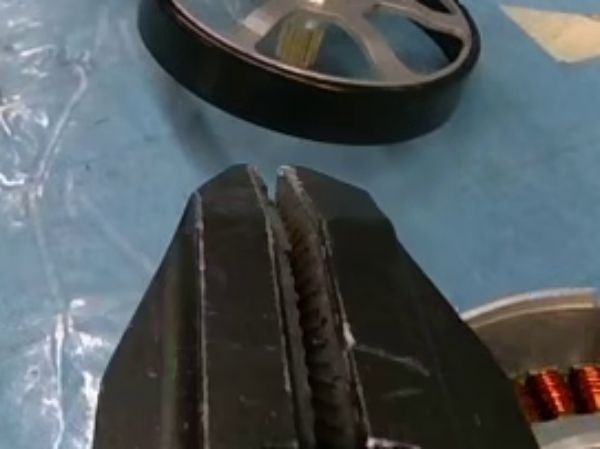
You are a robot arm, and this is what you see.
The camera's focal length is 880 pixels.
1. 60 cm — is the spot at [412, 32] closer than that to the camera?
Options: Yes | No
Yes
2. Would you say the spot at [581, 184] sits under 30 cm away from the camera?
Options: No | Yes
Yes
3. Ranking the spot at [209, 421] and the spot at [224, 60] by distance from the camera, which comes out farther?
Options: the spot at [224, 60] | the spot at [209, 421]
the spot at [224, 60]
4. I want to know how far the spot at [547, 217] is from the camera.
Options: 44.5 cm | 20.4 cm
20.4 cm
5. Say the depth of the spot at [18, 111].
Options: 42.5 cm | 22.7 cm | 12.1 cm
22.7 cm
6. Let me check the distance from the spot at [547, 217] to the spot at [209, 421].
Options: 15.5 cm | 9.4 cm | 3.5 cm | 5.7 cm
15.5 cm
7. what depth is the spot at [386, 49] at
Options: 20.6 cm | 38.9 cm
20.6 cm
